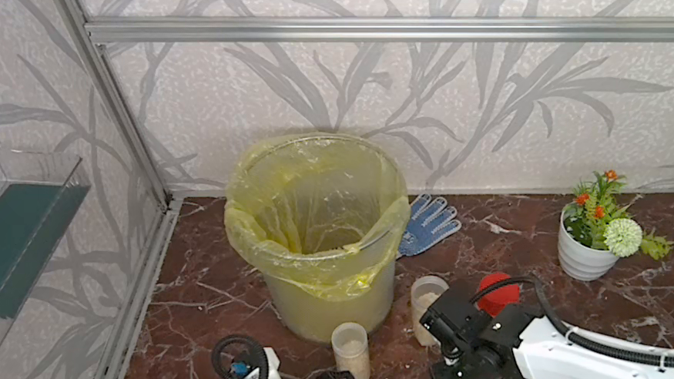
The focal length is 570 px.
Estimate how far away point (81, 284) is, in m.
0.992
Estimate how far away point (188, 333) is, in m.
1.020
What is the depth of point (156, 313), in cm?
104.8
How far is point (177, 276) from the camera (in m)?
1.099
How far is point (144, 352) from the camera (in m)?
0.996
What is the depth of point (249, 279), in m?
1.098
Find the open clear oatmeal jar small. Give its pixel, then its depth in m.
(351, 337), 0.883 m
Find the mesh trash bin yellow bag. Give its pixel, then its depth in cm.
(323, 221), 103.5 cm
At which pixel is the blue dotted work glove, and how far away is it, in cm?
(432, 220), 118.5 cm
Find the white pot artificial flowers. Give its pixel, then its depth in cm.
(594, 228), 98.3 cm
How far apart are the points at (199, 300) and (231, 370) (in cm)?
44.0
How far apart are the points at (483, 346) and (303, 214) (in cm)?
48.9
